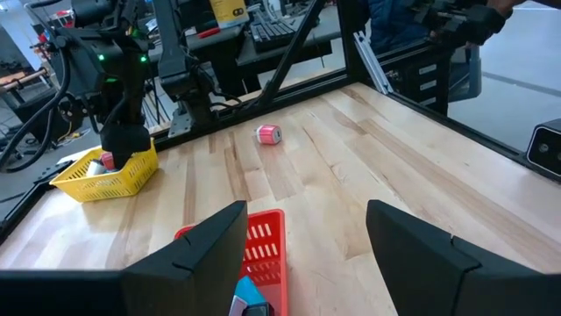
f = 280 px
| the red tray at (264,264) sideways correction | left 3.0 cm |
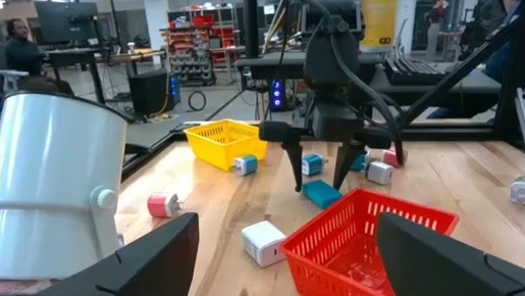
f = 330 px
| the white charger block at (262,236) sideways correction | left 0.8 cm |
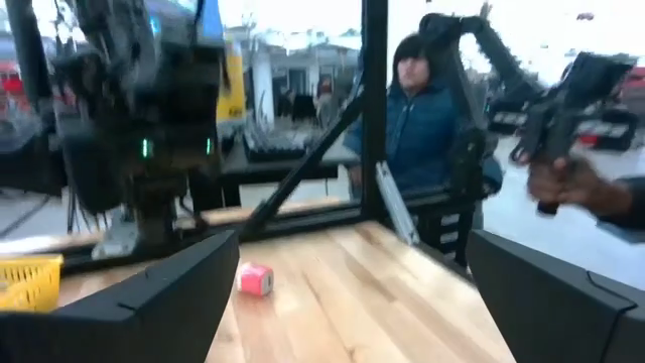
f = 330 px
| the yellow tray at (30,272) sideways correction | left 34.6 cm |
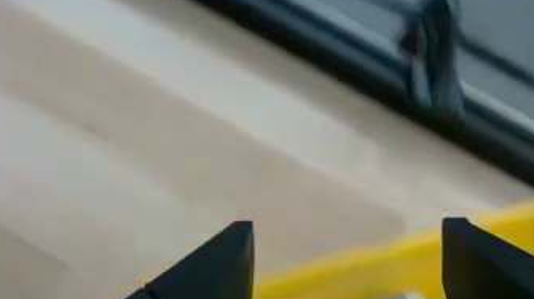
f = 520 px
| the yellow tray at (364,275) sideways correction | right 1.1 cm |
